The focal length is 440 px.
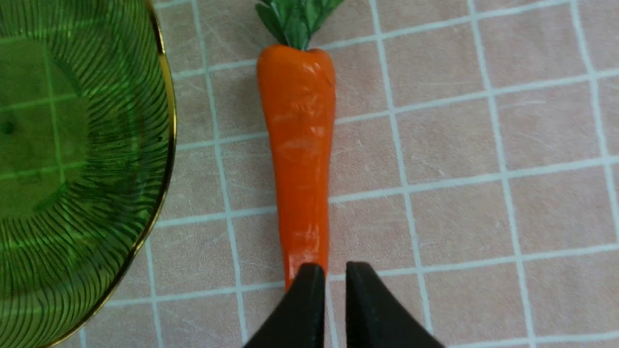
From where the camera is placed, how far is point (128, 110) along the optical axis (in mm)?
184

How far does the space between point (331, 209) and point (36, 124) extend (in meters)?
0.135

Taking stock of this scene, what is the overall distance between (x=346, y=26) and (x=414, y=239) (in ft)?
0.291

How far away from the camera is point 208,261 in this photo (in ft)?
0.603

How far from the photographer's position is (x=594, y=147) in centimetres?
16.3

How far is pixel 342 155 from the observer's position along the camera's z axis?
0.584 feet

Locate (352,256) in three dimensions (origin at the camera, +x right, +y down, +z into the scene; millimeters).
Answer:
(14, 30, 179)

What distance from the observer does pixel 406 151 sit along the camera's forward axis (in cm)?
17.3

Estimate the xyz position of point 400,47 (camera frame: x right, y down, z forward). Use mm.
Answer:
(32, -52, 170)

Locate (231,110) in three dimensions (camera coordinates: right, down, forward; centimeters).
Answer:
(-3.6, -2.9, 17.9)

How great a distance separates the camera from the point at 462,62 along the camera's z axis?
0.168 metres

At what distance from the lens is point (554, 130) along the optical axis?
165mm

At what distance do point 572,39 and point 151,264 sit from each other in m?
0.188

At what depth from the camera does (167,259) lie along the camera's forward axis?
18.5 cm

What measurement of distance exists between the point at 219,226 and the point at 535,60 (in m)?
0.139

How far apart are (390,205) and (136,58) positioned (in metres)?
0.118

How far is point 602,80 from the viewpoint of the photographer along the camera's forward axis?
0.162 m

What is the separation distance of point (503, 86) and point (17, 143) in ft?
0.676
